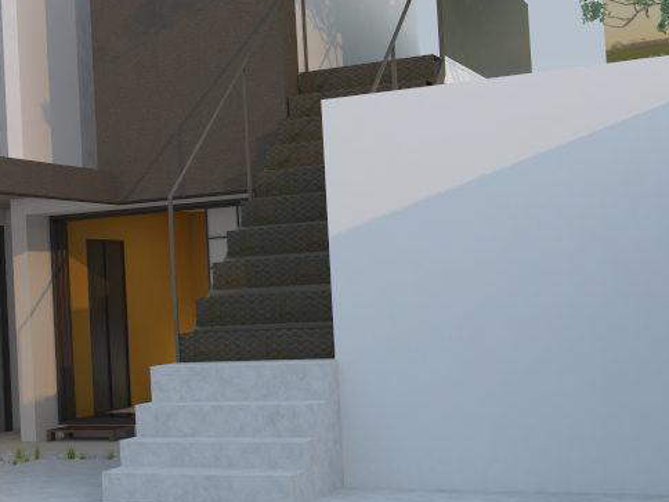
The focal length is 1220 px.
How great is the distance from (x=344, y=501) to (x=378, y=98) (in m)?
2.26

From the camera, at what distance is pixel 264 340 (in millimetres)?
7441

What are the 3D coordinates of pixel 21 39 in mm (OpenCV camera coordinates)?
(-2844, -1925, 10917)

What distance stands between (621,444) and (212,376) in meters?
2.33

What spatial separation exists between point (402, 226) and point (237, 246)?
176 centimetres

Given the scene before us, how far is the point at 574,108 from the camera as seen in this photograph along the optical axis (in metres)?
6.60

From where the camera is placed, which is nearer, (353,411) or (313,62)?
(353,411)

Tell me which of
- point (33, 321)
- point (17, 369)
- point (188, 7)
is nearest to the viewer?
point (188, 7)

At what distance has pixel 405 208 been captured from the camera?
22.7ft

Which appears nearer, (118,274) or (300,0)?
(300,0)

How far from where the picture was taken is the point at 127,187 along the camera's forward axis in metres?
10.1

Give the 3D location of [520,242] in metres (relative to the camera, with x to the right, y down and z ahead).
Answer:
(1.00, -0.04, 6.70)

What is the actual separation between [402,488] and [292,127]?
132 inches

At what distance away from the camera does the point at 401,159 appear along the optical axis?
6.95 meters

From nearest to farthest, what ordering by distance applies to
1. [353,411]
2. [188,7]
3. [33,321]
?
1. [353,411]
2. [188,7]
3. [33,321]

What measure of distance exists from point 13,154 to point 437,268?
17.7 feet

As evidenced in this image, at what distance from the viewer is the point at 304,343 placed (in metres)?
7.34

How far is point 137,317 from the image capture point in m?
12.5

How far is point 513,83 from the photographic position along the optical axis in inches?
265

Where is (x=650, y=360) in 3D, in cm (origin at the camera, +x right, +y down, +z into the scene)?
(162, 56, 644)

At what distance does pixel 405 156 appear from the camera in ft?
22.8

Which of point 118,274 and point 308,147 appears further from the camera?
point 118,274

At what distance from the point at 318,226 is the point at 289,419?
1747 millimetres
